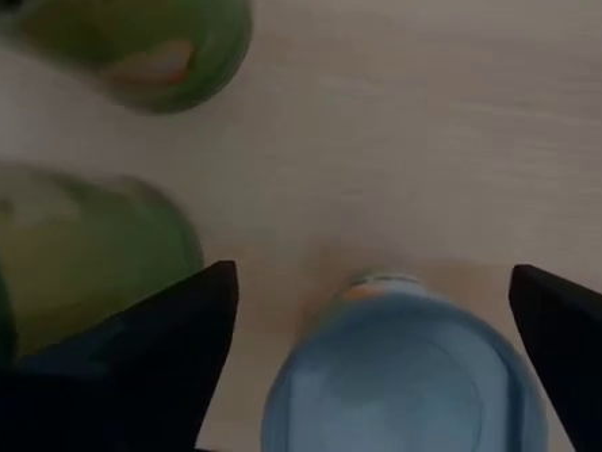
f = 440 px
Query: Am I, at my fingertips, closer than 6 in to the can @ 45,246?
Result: Yep.
